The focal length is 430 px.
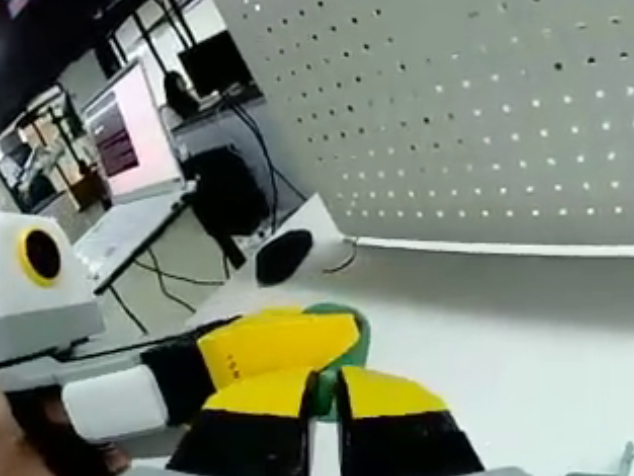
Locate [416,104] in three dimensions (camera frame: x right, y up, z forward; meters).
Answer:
(0.086, 0.113, 0.348)

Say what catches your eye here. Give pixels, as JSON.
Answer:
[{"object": "green hook", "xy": [329, 383]}]

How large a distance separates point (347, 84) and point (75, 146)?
13.979 ft

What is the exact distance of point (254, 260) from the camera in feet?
2.136

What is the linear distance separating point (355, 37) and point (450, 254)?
0.243 metres

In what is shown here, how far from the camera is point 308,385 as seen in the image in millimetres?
105

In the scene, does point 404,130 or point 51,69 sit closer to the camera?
point 404,130

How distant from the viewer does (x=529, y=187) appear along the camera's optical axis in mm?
331

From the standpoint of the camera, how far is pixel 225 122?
256.6cm

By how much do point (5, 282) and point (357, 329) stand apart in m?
0.133

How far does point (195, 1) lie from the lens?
169.30 inches

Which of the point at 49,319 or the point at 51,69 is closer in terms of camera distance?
the point at 49,319

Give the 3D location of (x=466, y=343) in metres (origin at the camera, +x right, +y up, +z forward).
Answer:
(0.124, -0.092, 0.339)

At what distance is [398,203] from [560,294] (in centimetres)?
19.6

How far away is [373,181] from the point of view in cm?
44.9

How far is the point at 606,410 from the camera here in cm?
22.2

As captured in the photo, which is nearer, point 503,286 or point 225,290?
point 503,286

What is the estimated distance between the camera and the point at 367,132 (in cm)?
40.7
